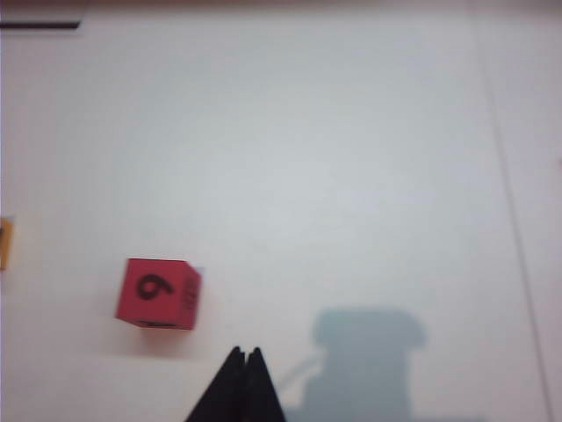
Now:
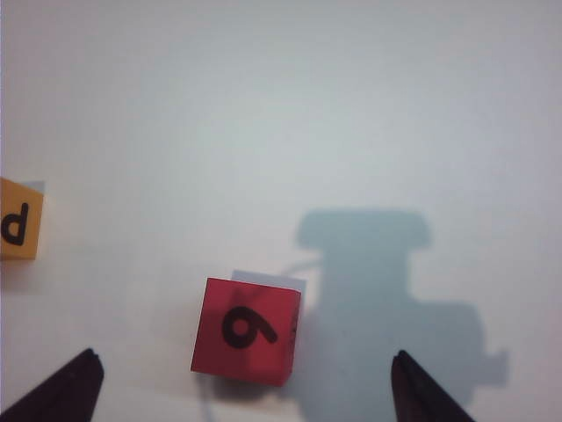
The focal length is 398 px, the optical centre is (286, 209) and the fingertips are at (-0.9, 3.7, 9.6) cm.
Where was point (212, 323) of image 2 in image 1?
[130, 286]
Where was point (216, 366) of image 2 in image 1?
[133, 313]
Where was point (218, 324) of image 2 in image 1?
[134, 286]
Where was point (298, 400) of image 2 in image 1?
[200, 345]
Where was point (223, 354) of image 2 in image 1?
[137, 305]
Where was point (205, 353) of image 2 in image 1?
[125, 306]
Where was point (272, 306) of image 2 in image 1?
[171, 271]
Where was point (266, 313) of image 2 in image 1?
[167, 276]
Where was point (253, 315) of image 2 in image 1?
[157, 278]
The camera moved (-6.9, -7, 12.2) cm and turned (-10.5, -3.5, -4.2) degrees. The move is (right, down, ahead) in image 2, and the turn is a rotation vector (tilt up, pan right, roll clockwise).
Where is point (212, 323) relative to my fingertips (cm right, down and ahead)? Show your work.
In image 1: (130, 286)
Lens distortion: small
Without the rotation = (130, 286) rotated by (10.5, 3.5, 4.2) degrees = (157, 201)
Shift in y = 201 − 323 = -122 px
Pixels from centre = 201 − 209 = -8 px
Depth = (focal length × move down − pixels from centre × move ahead) / shift = (398 × (-7) − (-8) × 12.2) / (-122) = (-2786 − (-97.6)) / (-122) = -2688.4 / (-122) = 22.0 cm
Right of the camera = (x − centre x) × depth / focal length = (212 − 286) × 22.0 / 398 = -4.1 cm
Down from the camera = (y − centre y) × depth / focal length = (323 − 209) × 22.0 / 398 = 6.3 cm
From the fingertips = (right, down, depth) − fingertips = (-4.1, 6.3, 22.0) − (-0.9, 3.7, 9.6) = (-3.2, 2.6, 12.4) cm
Between the fingers? no
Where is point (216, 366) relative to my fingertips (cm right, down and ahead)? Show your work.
In image 1: (133, 313)
Lens distortion: small
Without the rotation = (133, 313) rotated by (10.5, 3.5, 4.2) degrees = (160, 227)
Shift in y = 227 − 366 = -139 px
Pixels from centre = 227 − 209 = 18 px
Depth = (focal length × move down − pixels from centre × move ahead) / shift = (398 × (-7) − 18 × 12.2) / (-139) = (-2786 − 219.6) / (-139) = -3005.6 / (-139) = 21.6 cm
Right of the camera = (x − centre x) × depth / focal length = (216 − 286) × 21.6 / 398 = -3.8 cm
Down from the camera = (y − centre y) × depth / focal length = (366 − 209) × 21.6 / 398 = 8.5 cm
From the fingertips = (right, down, depth) − fingertips = (-3.8, 8.5, 21.6) − (-0.9, 3.7, 9.6) = (-2.9, 4.8, 12.0) cm
Between the fingers? no
